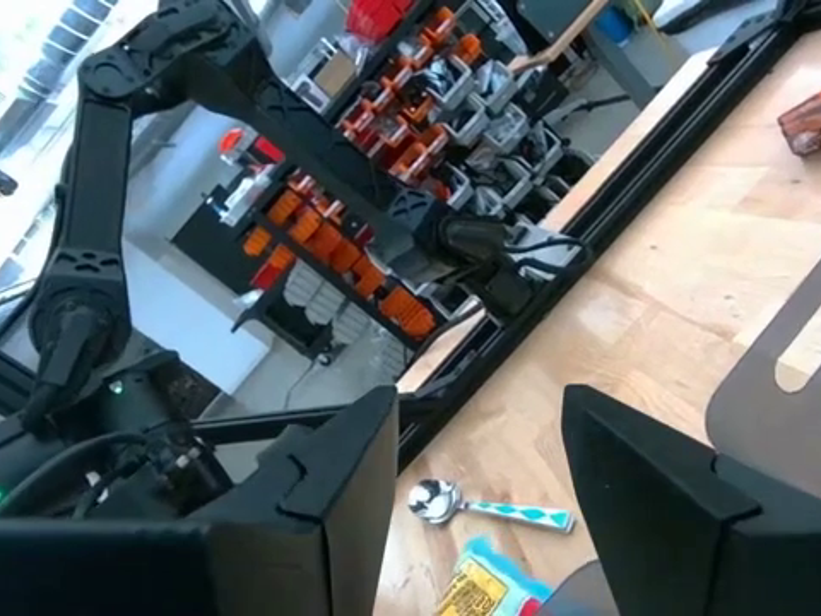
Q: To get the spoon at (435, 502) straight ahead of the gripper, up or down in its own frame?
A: In the gripper's frame, pointing straight at the spoon at (435, 502) requires the gripper to move down.
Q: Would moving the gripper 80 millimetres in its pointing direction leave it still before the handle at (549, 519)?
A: yes
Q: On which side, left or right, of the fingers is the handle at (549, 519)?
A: Right for the handle at (549, 519).
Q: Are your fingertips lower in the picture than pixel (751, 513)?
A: No.
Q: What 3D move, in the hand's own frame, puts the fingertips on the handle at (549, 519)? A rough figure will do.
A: Shift 7 centimetres right, 19 centimetres down and 18 centimetres forward.
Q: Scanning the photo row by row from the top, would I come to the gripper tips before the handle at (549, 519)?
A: Yes.
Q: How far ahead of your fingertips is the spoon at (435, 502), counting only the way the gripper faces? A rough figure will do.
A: Around 27 centimetres forward.
